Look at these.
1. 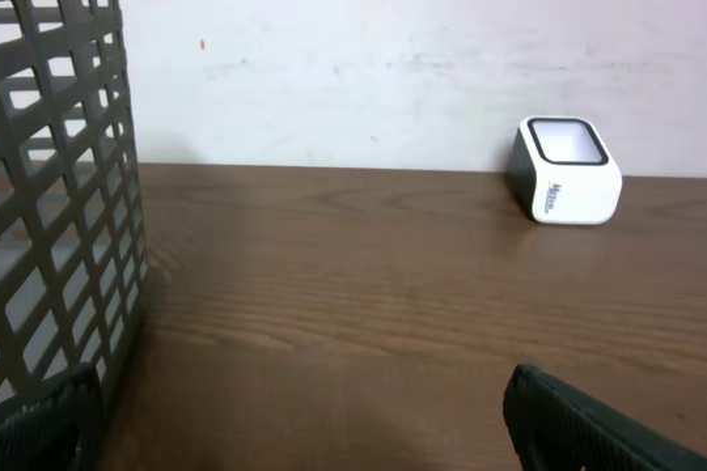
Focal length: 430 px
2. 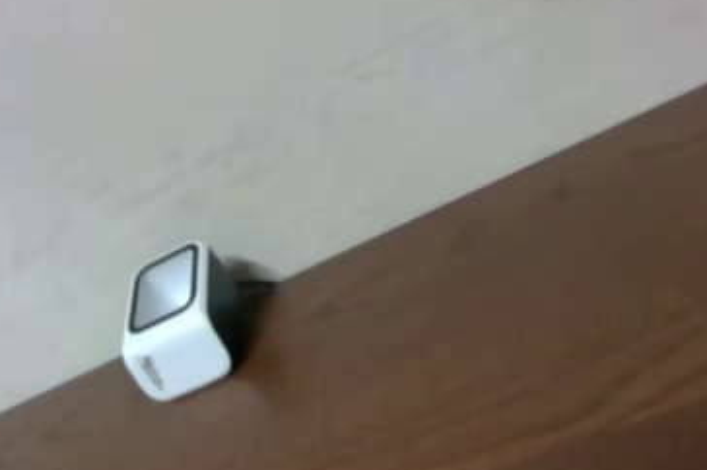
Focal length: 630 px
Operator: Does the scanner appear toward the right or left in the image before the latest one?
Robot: Right
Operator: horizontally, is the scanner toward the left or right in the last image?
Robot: Left
